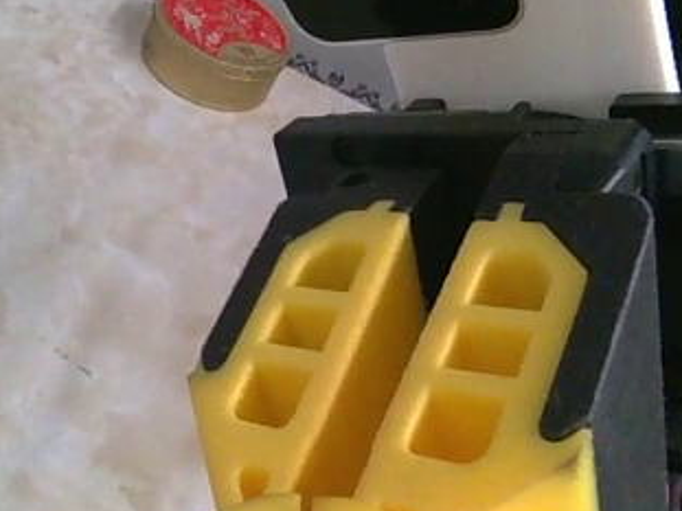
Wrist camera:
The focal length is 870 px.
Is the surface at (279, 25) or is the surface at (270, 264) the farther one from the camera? the surface at (279, 25)
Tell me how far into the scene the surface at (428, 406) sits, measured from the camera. 114 millimeters
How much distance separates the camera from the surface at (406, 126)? 156 millimeters
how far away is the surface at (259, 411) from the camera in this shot 128 millimeters
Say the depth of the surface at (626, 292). 112 millimeters
